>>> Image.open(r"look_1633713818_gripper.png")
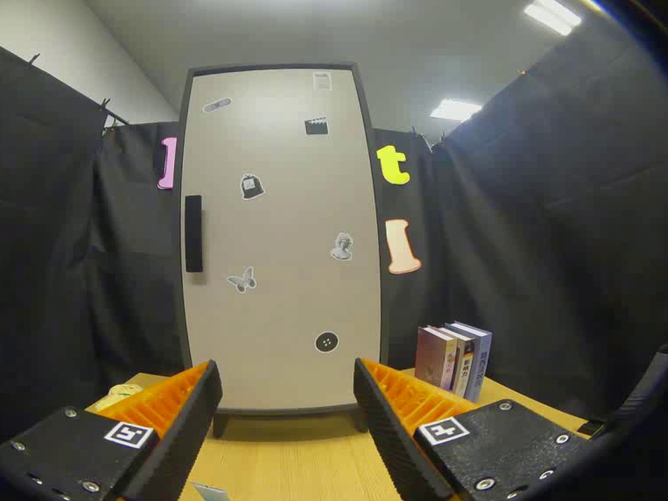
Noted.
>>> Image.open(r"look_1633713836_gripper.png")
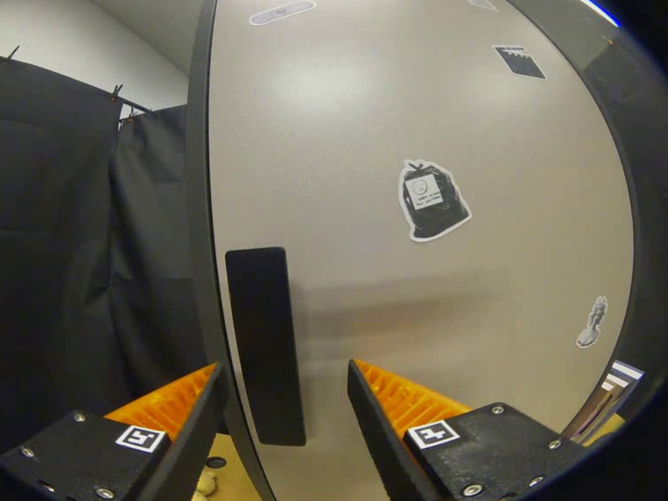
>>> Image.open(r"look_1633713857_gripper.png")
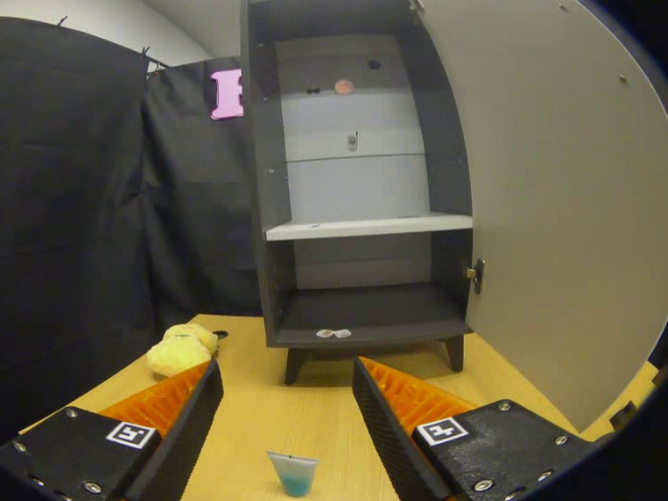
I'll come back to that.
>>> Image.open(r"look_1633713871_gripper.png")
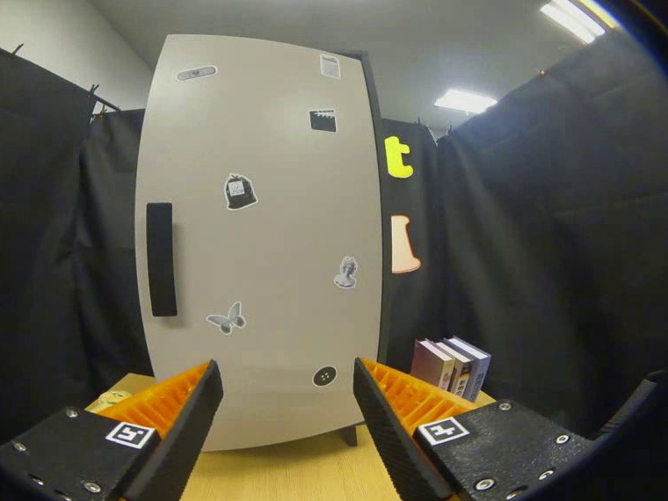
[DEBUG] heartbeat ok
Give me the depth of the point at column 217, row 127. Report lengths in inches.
The camera is 11.2 inches from the point at column 217, row 127.
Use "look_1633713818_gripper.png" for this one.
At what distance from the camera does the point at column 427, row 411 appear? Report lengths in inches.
3.6 inches from the camera.
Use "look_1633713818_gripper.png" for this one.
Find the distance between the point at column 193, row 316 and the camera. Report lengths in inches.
16.9 inches, roughly.
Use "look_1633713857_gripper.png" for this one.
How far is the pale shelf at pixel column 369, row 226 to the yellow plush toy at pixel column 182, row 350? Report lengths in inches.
About 16.3 inches, straight-line.
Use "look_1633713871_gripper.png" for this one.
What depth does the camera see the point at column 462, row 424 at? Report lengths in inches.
The point at column 462, row 424 sits about 2.9 inches away.
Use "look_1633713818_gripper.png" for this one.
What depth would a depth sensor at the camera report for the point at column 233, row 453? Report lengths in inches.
Roughly 15.4 inches.
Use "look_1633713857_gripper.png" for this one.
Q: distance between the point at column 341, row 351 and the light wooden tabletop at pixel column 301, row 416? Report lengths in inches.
Estimated: 8.6 inches.
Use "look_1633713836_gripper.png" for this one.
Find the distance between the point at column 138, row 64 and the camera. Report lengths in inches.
Roughly 52.9 inches from the viewpoint.
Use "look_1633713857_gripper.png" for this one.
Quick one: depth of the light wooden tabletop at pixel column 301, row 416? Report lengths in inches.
14.8 inches from the camera.
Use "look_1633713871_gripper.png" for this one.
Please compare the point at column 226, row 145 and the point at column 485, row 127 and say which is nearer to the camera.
The point at column 226, row 145, it seems.
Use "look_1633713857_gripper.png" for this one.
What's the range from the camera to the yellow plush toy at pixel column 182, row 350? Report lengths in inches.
Estimated at 17.6 inches.
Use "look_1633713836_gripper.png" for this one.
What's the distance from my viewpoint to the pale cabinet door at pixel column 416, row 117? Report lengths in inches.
Its depth is about 6.0 inches.
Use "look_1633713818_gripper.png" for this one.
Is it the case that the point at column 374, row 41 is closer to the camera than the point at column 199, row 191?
no
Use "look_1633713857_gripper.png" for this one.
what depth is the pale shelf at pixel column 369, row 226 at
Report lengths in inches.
Estimated at 16.9 inches.
